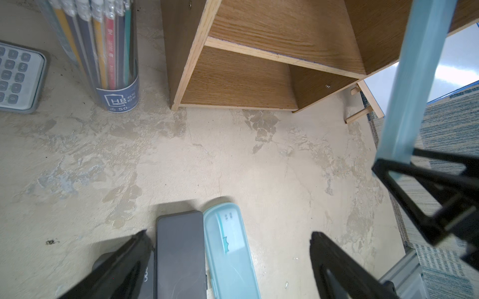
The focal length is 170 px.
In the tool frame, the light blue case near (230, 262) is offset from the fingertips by 0.3 centimetres left, 19.8 centimetres down and 10.2 centimetres forward.
